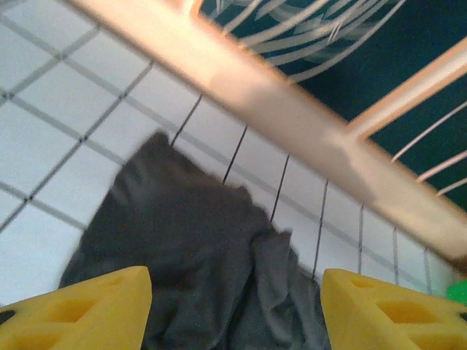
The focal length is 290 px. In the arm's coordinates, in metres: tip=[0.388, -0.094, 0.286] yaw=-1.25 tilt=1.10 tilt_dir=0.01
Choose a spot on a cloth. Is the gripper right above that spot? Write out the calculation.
Cloth: pixel (232, 288)
Going straight down, the gripper lands at: (99, 328)
Gap right in the image ~ 0.125 m
Gap up in the image ~ 0.043 m
Image right, in the arm's axes = (cos(yaw), sin(yaw)) = (cos(-1.25), sin(-1.25)) = (0.315, -0.949)
Image up, in the arm's axes = (-sin(yaw), cos(yaw)) = (0.949, 0.315)
Move = gap right * image right + gap up * image up = 0.125 * (0.315, -0.949) + 0.043 * (0.949, 0.315) = (0.080, -0.105) m
Target = tip + move = (0.388, -0.094) + (0.080, -0.105) = (0.468, -0.199) m
Length of the move = sqrt(0.080**2 + (-0.105)**2) = 0.132 m
Lined up (within 0.02 m)? 0.132 >= 0.02, so no
